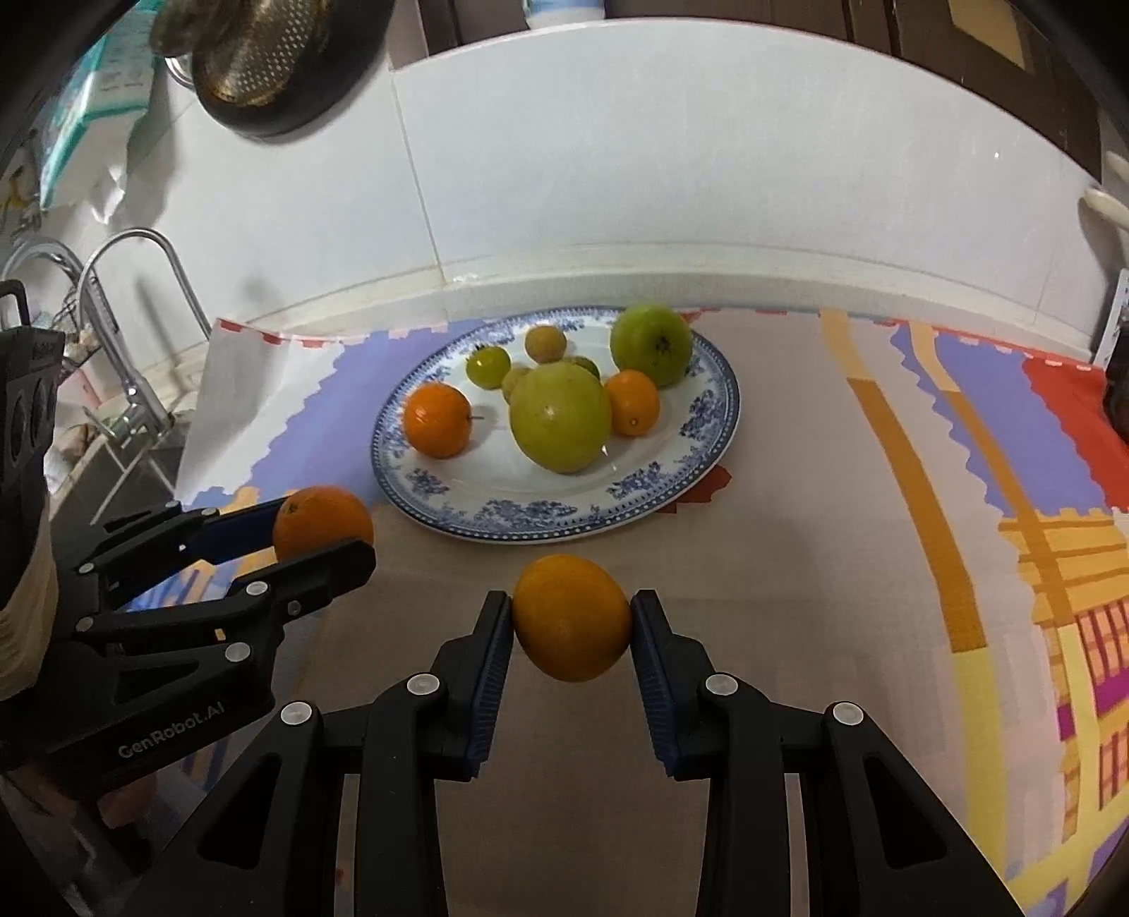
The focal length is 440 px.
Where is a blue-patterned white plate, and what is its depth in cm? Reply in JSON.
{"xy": [484, 494], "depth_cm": 20.6}
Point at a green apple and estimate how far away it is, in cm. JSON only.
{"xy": [653, 342], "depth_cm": 22.9}
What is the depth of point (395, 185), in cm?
27.0
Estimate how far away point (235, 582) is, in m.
0.096
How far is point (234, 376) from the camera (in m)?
0.315
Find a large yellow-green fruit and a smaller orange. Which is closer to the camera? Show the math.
Large yellow-green fruit: pixel (558, 409), depth ≈ 18.7 cm
Smaller orange: pixel (636, 405), depth ≈ 21.1 cm
Depths: 18.7 < 21.1
Closer: large yellow-green fruit
